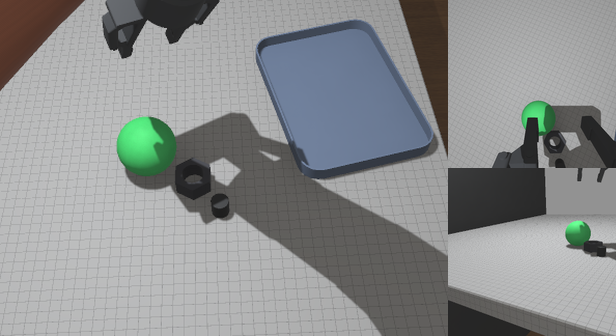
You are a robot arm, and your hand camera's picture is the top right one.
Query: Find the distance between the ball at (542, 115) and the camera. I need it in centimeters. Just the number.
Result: 21.3
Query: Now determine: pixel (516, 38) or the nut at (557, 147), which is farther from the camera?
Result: pixel (516, 38)
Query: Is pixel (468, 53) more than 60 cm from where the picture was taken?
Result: No.
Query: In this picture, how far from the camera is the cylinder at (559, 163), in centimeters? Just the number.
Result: 23.8
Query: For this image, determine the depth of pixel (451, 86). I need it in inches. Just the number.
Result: 12.3
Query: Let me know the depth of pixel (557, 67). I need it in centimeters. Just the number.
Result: 28.8
